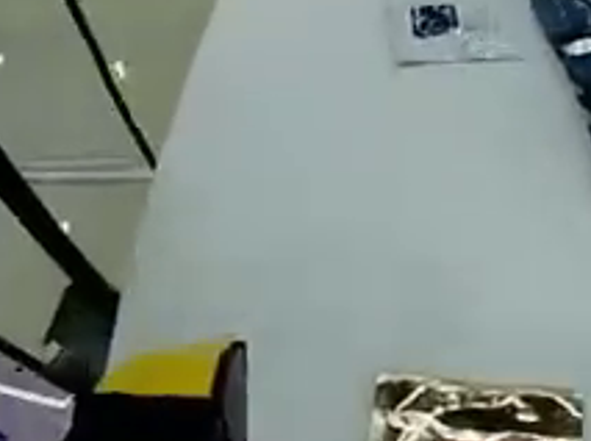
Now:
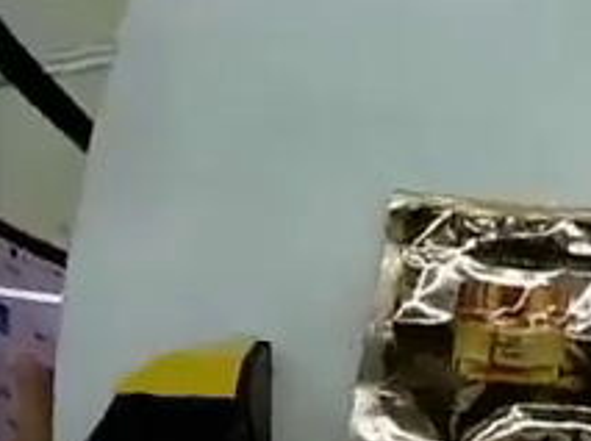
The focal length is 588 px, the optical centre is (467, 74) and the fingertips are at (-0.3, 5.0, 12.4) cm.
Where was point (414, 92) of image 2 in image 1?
[396, 292]
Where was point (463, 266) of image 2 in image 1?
[434, 427]
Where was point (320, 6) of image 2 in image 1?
[317, 214]
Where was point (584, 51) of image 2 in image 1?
[533, 261]
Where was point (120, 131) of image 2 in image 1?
[153, 301]
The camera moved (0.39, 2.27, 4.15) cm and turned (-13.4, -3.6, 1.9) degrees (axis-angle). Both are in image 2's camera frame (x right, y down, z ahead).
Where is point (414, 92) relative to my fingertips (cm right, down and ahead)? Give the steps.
In image 1: (396, 292)
Lens distortion: too large to triangulate
Depth by eye ≈ 15.0 cm
Right of the camera = (x - centre x) × depth / focal length = (414 - 467) × 15.0 / 588 = -1.4 cm
Down from the camera = (y - centre y) × depth / focal length = (92 - 74) × 15.0 / 588 = 0.5 cm
From the fingertips = (right, down, depth) - fingertips = (-1.4, 0.5, 15.0) - (-0.3, 5.0, 12.4) = (-1.1, -4.5, 2.6) cm
Between the fingers? no
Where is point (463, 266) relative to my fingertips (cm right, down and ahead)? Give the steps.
In image 1: (434, 427)
Lens distortion: too large to triangulate
Depth by eye ≈ 12.3 cm
Right of the camera ≈ -0.1 cm
Down from the camera ≈ 4.2 cm
From the fingertips = (right, down, depth) - fingertips = (-0.1, 4.2, 12.3) - (-0.3, 5.0, 12.4) = (0.2, -0.8, -0.1) cm
Between the fingers? yes
